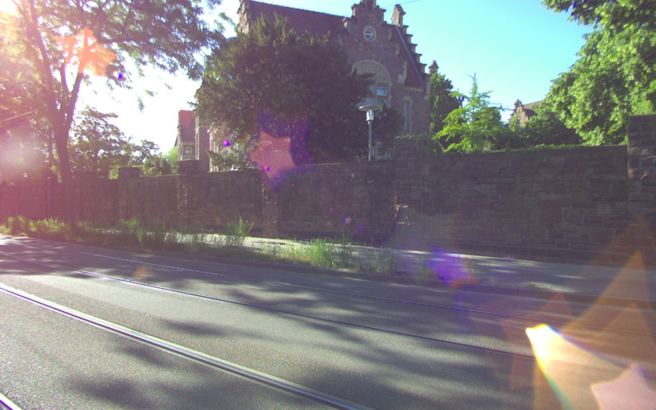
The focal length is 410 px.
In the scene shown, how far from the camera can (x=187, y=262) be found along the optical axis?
32.9ft

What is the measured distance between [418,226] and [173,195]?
418 inches

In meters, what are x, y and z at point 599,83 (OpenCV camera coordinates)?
(9.46, -4.14, 14.85)

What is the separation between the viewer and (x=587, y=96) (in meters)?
14.9

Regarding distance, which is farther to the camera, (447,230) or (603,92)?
(603,92)

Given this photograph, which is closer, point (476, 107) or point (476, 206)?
point (476, 206)

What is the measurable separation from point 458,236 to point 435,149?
7.78 feet

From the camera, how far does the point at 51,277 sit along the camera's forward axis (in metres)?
8.02

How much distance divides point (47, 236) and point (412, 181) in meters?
14.0

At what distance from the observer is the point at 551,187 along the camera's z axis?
8767 mm

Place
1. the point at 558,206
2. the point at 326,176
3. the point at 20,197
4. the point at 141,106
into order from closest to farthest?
the point at 558,206, the point at 326,176, the point at 141,106, the point at 20,197

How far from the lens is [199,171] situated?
16383mm

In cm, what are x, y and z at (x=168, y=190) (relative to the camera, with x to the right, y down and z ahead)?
(-662, -59, 1680)

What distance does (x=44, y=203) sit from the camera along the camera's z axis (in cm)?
2431

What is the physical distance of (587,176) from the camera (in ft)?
27.7

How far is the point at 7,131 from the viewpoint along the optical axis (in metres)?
34.5

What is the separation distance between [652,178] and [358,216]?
630 cm

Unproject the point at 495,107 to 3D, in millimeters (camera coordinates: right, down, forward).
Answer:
(17881, -10234, 45066)

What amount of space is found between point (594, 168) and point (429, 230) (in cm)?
363

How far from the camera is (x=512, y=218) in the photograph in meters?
9.25

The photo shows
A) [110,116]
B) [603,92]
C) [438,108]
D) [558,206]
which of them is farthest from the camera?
[438,108]

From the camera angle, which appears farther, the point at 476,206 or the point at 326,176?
the point at 326,176

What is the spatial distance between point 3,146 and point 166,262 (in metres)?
35.0
